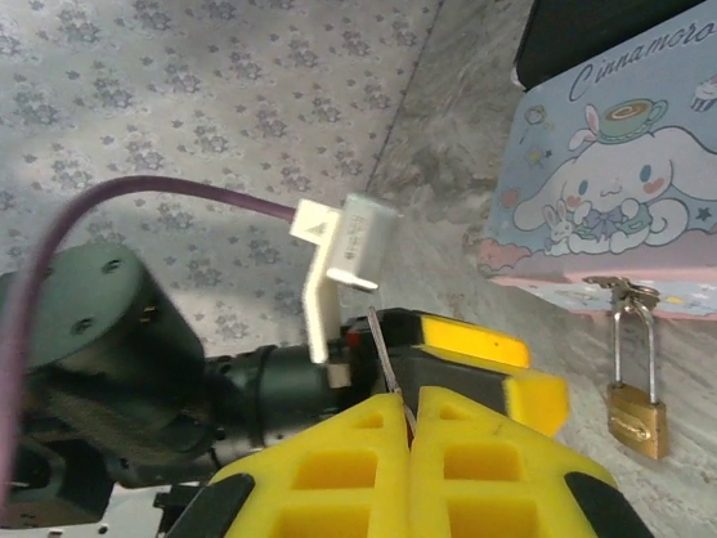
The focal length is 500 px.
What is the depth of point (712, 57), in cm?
20.8
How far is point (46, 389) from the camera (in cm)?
16.4
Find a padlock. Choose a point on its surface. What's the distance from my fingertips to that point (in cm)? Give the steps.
Where the fingertips would meet: at (409, 419), depth: about 9.3 cm
Padlock: at (637, 415), depth: about 23.6 cm
Forward = object depth - fingertip depth = 23.6 - 9.3 = 14.3 cm
Right of the fingertips: about 11.0 cm
Down from the fingertips: about 5.2 cm
Distance = sqrt(forward^2 + right^2 + down^2) = sqrt(14.3^2 + 11.0^2 + 5.2^2) = 18.8 cm
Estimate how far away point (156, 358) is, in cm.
18.4
